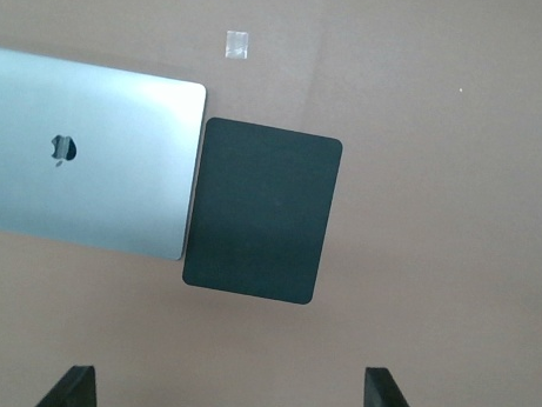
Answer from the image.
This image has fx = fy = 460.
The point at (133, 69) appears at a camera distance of 52cm.
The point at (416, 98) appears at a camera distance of 53cm.
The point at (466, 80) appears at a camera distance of 53cm.
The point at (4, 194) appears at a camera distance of 53cm.
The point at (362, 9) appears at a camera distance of 51cm.
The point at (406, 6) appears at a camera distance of 51cm.
